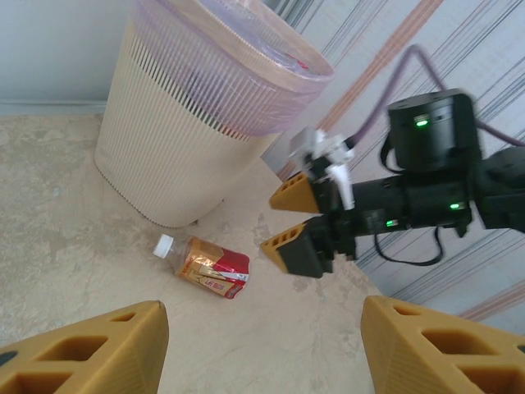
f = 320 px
Tool tip moves 30 inches along its heading. Still short of the bottle afterwards?
Answer:
No.
Is the bin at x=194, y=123 left or right of the robot hand?
Answer:
Left.
What is the remaining forward travel for the fingers to reach the bin? No need to be exact.
Answer:
12 inches.
Lateral offset, tool tip to the bottle? No need to be exact.
Answer:
Left by 3 inches.
